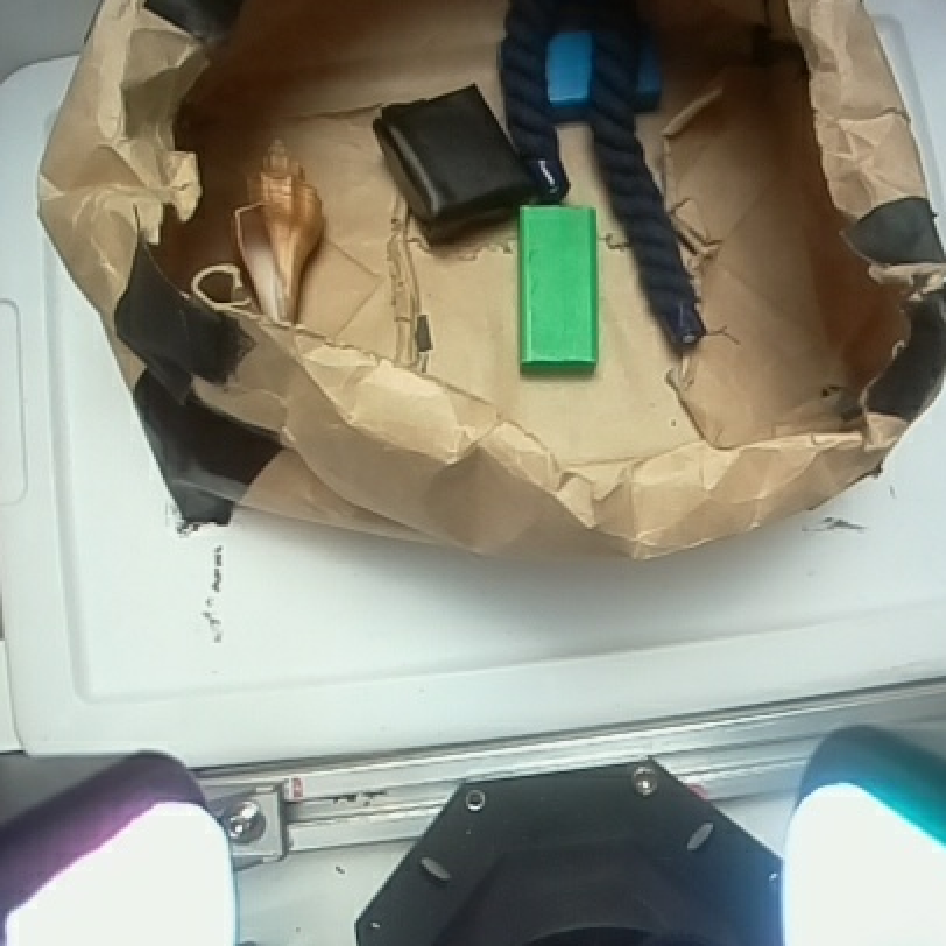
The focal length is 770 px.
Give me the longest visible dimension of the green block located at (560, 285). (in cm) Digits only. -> 6.3
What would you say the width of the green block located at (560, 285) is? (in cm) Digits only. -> 3.0
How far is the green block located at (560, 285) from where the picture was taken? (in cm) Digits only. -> 28.5
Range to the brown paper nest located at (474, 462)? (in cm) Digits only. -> 18.5
